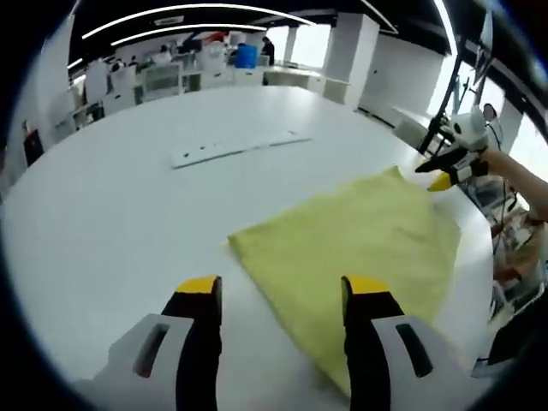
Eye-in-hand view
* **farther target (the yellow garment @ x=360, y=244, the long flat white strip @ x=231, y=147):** The long flat white strip
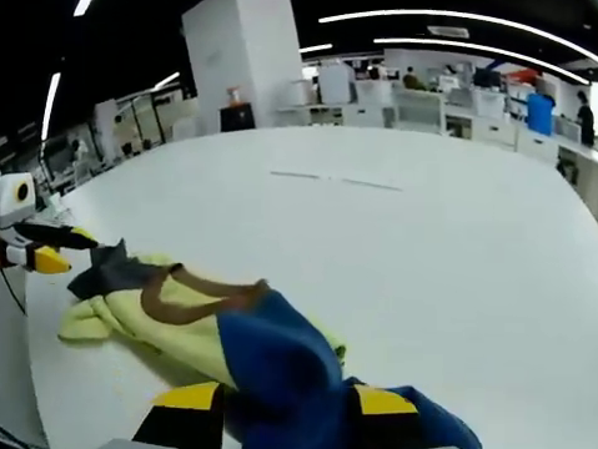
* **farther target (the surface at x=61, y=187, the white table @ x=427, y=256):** The surface at x=61, y=187
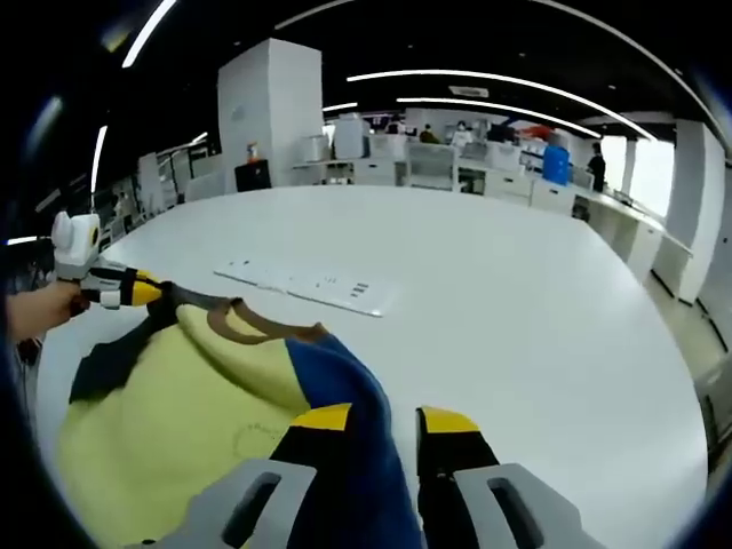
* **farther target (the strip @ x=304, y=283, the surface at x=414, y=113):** The surface at x=414, y=113
